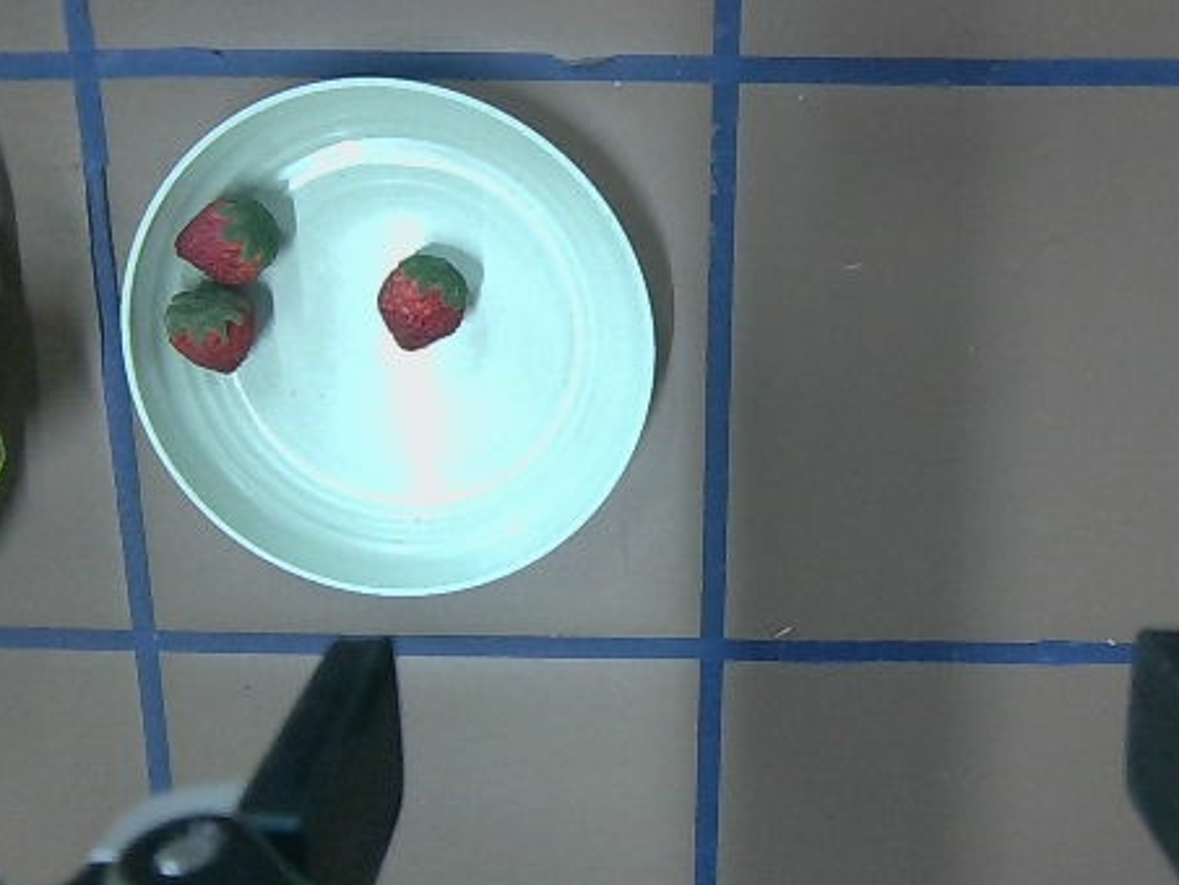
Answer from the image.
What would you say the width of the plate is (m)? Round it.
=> 0.20 meters.
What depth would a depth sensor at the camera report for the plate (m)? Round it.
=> 0.48 meters.
